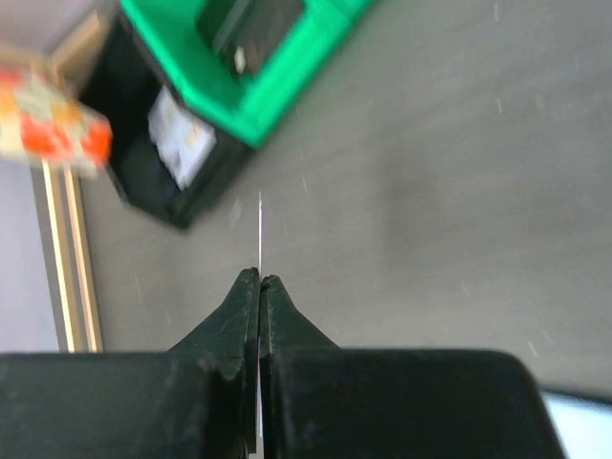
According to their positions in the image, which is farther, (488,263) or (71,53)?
(71,53)

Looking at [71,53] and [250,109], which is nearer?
[250,109]

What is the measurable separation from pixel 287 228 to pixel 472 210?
0.15 m

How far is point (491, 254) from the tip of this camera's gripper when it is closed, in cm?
18.4

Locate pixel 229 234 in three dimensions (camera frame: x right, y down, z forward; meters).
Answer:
(-0.074, 0.005, 0.397)

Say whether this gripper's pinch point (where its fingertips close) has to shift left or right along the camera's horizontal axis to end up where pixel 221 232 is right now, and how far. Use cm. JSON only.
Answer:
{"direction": "left", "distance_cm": 6.8}

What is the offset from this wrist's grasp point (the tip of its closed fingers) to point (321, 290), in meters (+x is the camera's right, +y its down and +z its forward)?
(0.029, 0.030, 0.195)

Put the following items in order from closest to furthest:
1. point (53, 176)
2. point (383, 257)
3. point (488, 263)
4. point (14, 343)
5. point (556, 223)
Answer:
point (556, 223)
point (488, 263)
point (383, 257)
point (53, 176)
point (14, 343)

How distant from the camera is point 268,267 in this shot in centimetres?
37.3

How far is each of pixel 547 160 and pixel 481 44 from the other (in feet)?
0.28

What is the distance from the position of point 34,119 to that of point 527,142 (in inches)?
14.51

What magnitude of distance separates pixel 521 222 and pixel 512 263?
1.02 inches

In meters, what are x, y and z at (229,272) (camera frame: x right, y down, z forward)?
(-0.076, 0.042, 0.400)

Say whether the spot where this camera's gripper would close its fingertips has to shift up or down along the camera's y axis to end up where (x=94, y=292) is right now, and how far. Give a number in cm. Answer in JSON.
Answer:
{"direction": "down", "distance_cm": 6.6}

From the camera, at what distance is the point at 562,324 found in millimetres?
254

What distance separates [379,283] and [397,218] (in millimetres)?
51

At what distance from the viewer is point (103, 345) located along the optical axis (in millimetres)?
533

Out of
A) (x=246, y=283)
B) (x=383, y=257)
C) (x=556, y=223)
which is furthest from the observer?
(x=383, y=257)

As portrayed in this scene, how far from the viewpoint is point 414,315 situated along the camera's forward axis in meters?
0.30

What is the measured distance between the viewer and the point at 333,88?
0.33 meters

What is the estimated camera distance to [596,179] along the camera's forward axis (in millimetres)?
244

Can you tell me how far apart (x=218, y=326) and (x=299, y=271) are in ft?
0.86

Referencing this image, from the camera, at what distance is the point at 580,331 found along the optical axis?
0.25m

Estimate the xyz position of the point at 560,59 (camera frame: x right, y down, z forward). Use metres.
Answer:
(0.146, -0.098, 0.251)

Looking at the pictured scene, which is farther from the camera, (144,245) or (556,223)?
(144,245)

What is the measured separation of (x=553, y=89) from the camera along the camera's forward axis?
253 millimetres

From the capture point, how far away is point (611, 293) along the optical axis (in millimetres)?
241
